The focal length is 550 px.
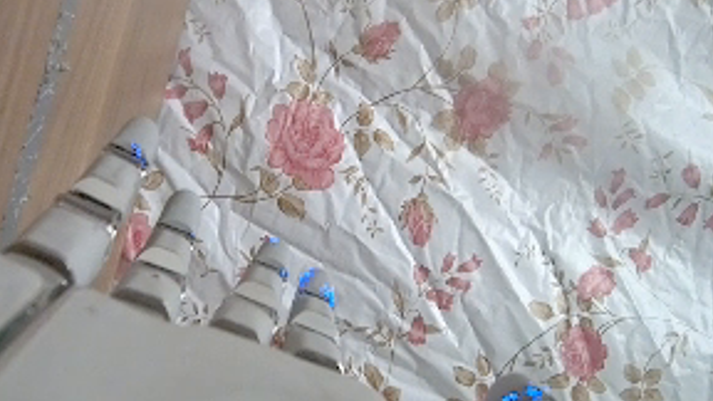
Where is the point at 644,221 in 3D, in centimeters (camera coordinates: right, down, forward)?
(28.0, 1.9, 60.3)

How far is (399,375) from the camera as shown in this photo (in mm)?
549

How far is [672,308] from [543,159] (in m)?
0.187

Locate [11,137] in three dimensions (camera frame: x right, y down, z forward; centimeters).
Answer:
(-15.2, -2.6, 22.3)

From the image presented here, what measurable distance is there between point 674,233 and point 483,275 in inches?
7.85

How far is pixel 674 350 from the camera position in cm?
59.9

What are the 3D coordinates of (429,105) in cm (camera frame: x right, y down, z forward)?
(6.7, -8.7, 56.4)

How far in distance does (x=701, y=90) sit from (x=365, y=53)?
0.336 metres

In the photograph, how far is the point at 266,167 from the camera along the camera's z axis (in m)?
0.527

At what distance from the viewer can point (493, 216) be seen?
22.52 inches

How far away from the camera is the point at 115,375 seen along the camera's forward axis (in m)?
0.063

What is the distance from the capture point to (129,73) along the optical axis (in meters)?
0.376

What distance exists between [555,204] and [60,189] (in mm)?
465

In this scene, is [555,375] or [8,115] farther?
[555,375]

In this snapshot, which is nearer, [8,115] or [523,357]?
[8,115]

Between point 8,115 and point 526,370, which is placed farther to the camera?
point 526,370

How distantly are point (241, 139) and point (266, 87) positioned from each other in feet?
0.174

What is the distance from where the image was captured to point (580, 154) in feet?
1.924

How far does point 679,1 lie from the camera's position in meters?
0.600

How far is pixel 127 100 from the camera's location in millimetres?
387

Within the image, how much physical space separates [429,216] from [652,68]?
0.259 metres
